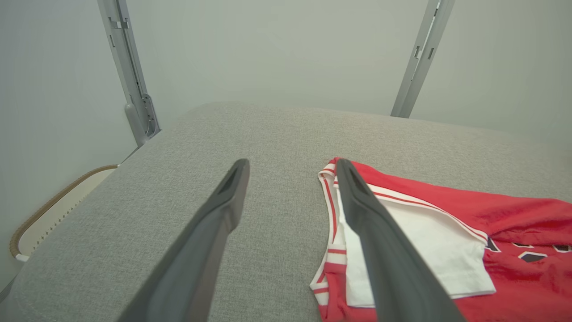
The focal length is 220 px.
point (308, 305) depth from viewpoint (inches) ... 7.4
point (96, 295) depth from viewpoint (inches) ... 7.2
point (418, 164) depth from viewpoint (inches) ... 13.2
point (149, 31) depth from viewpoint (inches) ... 29.0
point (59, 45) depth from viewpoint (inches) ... 18.8
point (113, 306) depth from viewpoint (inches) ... 7.0
